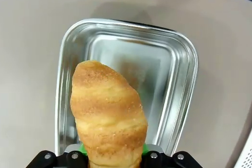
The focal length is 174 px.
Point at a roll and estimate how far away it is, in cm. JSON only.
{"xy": [108, 121], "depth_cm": 9.3}
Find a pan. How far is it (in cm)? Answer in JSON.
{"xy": [173, 88], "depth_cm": 19.3}
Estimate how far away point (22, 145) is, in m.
0.261
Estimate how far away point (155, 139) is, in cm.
21.2
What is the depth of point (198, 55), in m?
0.189
